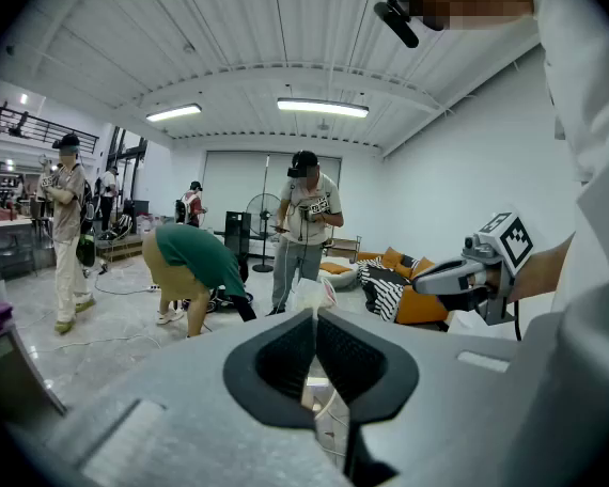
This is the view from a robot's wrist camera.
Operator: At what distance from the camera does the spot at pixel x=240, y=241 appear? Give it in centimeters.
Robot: 316.9 cm
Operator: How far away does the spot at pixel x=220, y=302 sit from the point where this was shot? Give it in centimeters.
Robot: 162.2 cm
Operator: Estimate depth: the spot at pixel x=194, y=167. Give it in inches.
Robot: 141.9 in
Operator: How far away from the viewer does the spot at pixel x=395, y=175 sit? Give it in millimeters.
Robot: 2932 mm
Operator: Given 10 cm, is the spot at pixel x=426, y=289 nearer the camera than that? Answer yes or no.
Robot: no
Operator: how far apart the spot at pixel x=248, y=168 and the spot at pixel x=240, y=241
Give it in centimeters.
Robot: 202.8 cm
